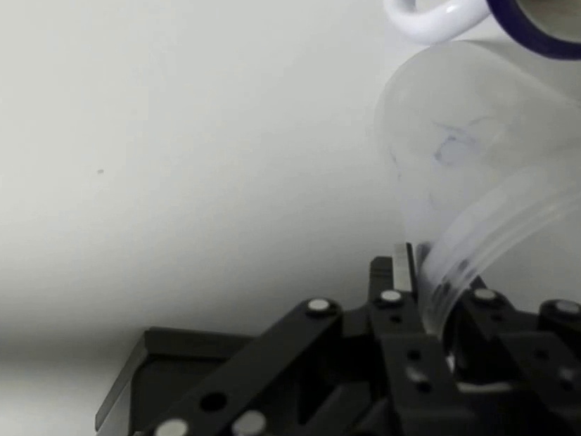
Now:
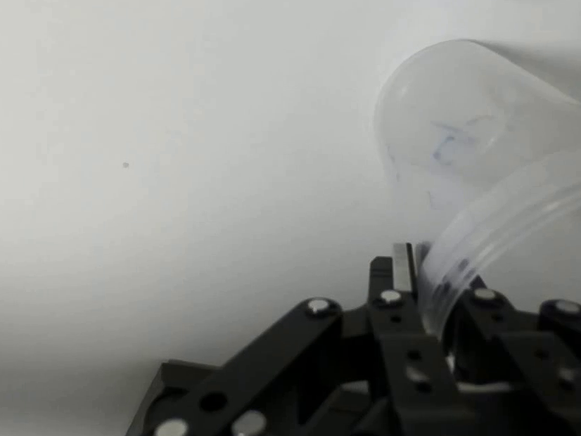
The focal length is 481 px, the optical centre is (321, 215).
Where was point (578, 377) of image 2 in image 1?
on the gripper
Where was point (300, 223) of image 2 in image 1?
[275, 215]
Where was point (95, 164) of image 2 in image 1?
[68, 170]
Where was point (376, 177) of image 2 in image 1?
[350, 175]
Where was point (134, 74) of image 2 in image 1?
[105, 88]
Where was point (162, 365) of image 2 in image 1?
[145, 332]
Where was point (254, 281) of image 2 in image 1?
[230, 263]
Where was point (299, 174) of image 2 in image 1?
[275, 174]
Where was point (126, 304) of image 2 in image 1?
[107, 286]
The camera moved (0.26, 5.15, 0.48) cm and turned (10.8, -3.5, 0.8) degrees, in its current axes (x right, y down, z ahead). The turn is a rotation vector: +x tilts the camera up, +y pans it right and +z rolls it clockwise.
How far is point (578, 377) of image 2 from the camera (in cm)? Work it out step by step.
Match in image 1: it moves with the camera, so can't triangulate
Depth ≈ 9.0 cm
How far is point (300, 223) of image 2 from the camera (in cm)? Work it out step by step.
Match in image 1: (275, 215)
Lens distortion: small
Without the rotation = (275, 215) rotated by (-10.8, 3.5, -0.8) degrees = (305, 307)
Disparity in y = 307 − 223 = 84 px
Pixels from centre = 307 − 215 = 92 px
Depth = (focal length × move down − pixels from centre × move ahead) ÷ disparity = (481 × 5.15 − 92 × 0.48) ÷ 84 = (2477.15 − 44.16) ÷ 84 = 2432.99 ÷ 84 = 29.0 cm
